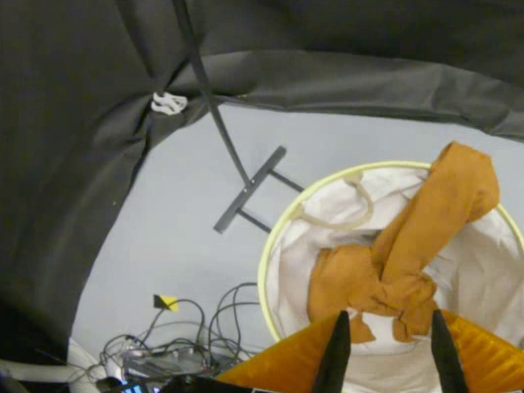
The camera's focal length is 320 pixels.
Operator: Camera-to-grey floor seen at (182,214) range? Use a full sentence.
Robot: In camera coordinates, the grey floor seen at (182,214) has a depth of 91.3 cm.
Operator: How far is the point at (523,168) from me, looking through this camera? Use a full sentence.
Robot: Looking through the camera, the point at (523,168) is about 78.0 cm away.
Operator: Tell me how far it is between the laundry hamper seen at (269,263) and the point at (394,77). Use a full sentence.
Robot: A string stretched from the laundry hamper seen at (269,263) to the point at (394,77) would measure 69.8 cm.
